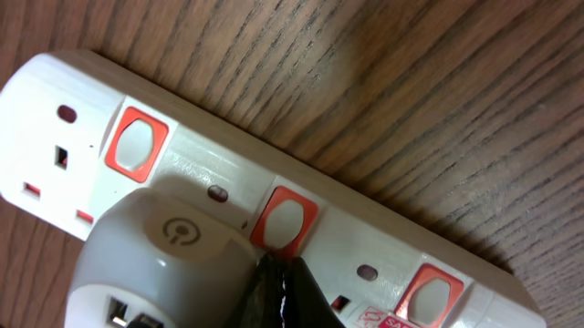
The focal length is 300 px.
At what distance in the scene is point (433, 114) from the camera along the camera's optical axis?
97 mm

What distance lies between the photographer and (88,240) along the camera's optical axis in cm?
7.7

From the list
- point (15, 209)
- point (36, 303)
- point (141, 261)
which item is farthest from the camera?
point (36, 303)

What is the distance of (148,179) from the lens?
0.321 feet

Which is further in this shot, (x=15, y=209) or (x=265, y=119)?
(x=15, y=209)

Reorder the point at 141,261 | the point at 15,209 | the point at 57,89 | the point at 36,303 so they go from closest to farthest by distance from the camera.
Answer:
the point at 141,261, the point at 57,89, the point at 15,209, the point at 36,303

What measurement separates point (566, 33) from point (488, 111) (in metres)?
0.027

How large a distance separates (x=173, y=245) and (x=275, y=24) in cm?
7.4

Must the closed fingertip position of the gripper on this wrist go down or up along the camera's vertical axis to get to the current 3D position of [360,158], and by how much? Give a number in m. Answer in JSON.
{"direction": "up", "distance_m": 0.037}

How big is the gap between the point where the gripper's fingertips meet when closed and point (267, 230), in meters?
0.015

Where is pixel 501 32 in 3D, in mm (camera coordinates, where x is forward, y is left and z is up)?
(85, -62, 38)

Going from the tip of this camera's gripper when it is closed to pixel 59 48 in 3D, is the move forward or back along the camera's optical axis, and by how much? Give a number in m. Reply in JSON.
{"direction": "forward", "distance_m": 0.019}

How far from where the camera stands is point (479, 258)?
0.369 feet

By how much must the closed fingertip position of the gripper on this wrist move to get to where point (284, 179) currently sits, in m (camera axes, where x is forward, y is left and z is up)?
(0.002, 0.001, 0.030)

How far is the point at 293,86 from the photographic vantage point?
103mm

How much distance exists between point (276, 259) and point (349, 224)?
0.086 ft

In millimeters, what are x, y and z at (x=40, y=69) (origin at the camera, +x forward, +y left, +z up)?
(95, 80, 30)

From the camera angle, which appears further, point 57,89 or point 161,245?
point 57,89

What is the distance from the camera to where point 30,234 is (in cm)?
16.5

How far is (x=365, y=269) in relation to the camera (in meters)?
0.098

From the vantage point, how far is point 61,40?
11.2cm

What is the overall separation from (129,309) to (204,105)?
70mm

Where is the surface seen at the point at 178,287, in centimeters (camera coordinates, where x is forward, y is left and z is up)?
(7.0, 2.6, -2.9)

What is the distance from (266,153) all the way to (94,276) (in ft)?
0.197

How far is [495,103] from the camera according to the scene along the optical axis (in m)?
0.093

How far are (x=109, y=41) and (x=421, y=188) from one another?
0.417ft

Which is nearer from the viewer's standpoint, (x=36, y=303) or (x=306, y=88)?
(x=306, y=88)
